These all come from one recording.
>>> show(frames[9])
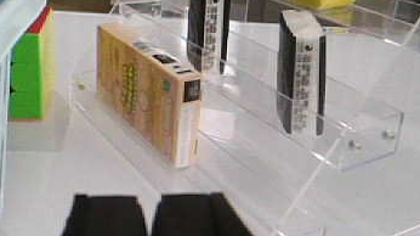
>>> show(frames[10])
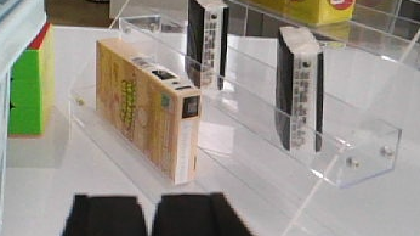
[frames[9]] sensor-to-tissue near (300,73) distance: 39.3 centimeters
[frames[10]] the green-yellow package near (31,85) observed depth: 56.3 centimeters
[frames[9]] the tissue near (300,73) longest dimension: 8.3 centimeters
